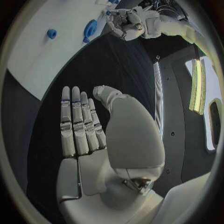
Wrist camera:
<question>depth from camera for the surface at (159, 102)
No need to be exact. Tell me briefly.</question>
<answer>Close to 1.6 meters.</answer>
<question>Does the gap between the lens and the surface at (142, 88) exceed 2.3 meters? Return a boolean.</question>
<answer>false</answer>
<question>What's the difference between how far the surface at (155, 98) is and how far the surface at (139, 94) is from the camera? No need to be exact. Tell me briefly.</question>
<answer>0.7 meters.</answer>
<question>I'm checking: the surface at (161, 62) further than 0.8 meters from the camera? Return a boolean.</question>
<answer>true</answer>
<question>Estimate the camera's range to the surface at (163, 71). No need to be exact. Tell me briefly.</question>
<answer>Roughly 1.6 meters from the viewpoint.</answer>
